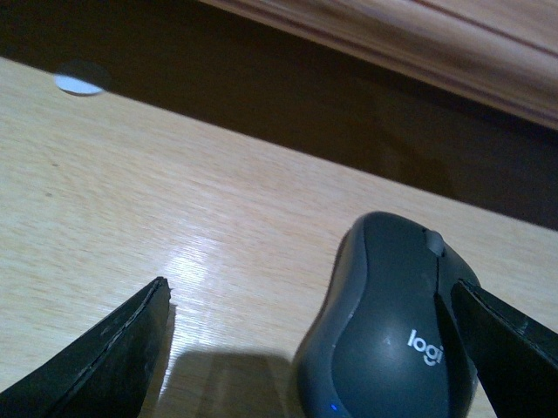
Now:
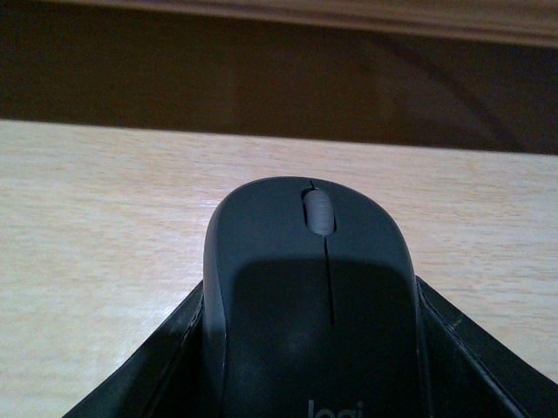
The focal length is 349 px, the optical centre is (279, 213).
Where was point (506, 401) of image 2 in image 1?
on the gripper
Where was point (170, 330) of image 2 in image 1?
on the gripper
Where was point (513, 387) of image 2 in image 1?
on the gripper
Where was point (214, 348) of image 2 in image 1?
on the gripper
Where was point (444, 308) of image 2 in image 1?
on the gripper
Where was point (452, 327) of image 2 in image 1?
on the gripper
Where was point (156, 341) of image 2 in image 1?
on the gripper
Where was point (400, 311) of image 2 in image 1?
on the gripper
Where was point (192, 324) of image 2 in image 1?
on the gripper
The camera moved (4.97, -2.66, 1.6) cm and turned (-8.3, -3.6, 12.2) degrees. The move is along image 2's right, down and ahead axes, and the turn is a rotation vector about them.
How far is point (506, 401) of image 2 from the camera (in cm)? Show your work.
Same point in image 1: it moves with the camera, so can't triangulate
Estimated depth ≈ 6.1 cm
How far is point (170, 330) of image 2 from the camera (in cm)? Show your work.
Same point in image 1: it moves with the camera, so can't triangulate
Estimated depth ≈ 7.5 cm
